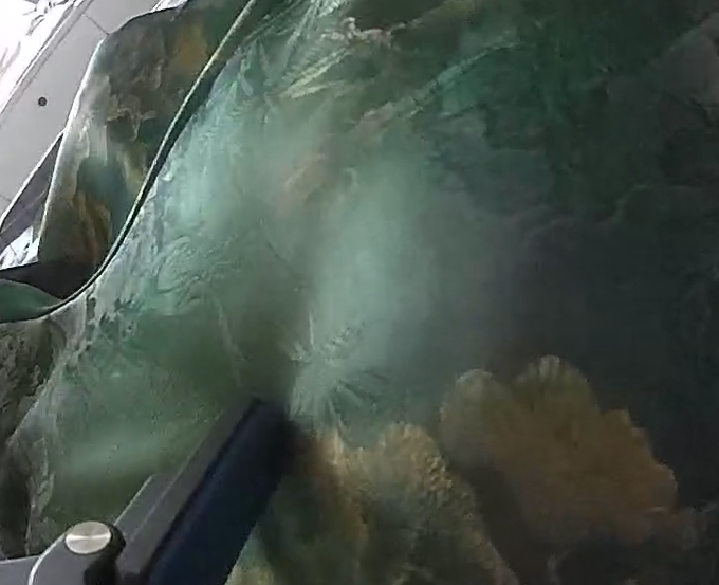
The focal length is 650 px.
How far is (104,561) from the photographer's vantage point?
2.94 inches

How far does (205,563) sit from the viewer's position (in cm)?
8.7

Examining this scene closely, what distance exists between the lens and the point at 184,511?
0.086 meters

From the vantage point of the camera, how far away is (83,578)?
7.1 centimetres

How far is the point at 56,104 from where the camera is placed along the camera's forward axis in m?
1.919

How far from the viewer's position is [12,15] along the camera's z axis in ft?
7.856

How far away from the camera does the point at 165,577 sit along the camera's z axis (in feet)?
0.250

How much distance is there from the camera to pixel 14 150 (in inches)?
74.34
